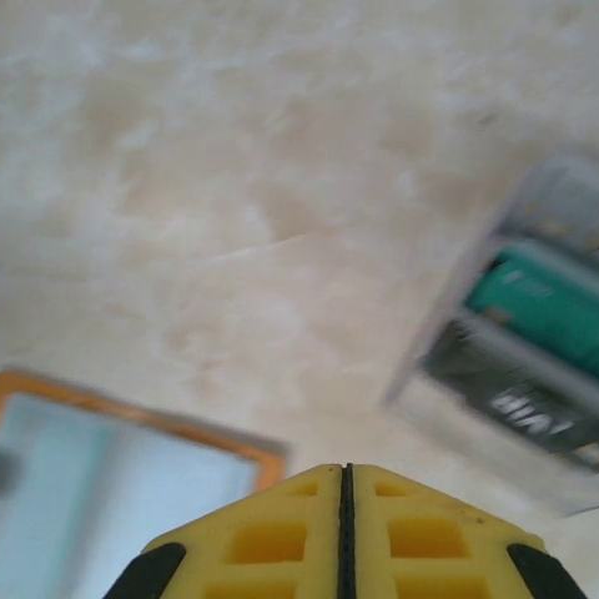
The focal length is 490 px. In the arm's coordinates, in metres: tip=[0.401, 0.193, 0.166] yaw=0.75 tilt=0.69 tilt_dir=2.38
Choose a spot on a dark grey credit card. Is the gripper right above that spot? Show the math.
Dark grey credit card: at (493, 386)
Spot straight below the gripper: (360, 449)
Error right in the image: about 0.057 m
Error up in the image: about 0.027 m
Image right, in the arm's axes = (cos(yaw), sin(yaw)) = (cos(0.75), sin(0.75)) = (0.732, 0.682)
Image up, in the arm's axes = (-sin(yaw), cos(yaw)) = (-0.682, 0.732)
Move = error right * image right + error up * image up = 0.057 * (0.732, 0.682) + 0.027 * (-0.682, 0.732) = (0.023, 0.059) m
Target = tip + move = (0.401, 0.193) + (0.023, 0.059) = (0.424, 0.252) m
Distance to move = sqrt(0.023^2 + 0.059^2) = 0.063 m
Lined up (within 0.02 m)? 0.063 >= 0.02, so no
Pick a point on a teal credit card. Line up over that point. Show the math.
Teal credit card: at (572, 311)
Spot straight below the gripper: (360, 449)
Error right in the image: about 0.086 m
Error up in the image: about 0.056 m
Image right, in the arm's axes = (cos(yaw), sin(yaw)) = (cos(0.75), sin(0.75)) = (0.732, 0.682)
Image up, in the arm's axes = (-sin(yaw), cos(yaw)) = (-0.682, 0.732)
Move = error right * image right + error up * image up = 0.086 * (0.732, 0.682) + 0.056 * (-0.682, 0.732) = (0.025, 0.100) m
Target = tip + move = (0.401, 0.193) + (0.025, 0.100) = (0.426, 0.293) m
Distance to move = sqrt(0.025^2 + 0.100^2) = 0.103 m
Lined up already (within 0.02 m)? 0.103 >= 0.02, so no
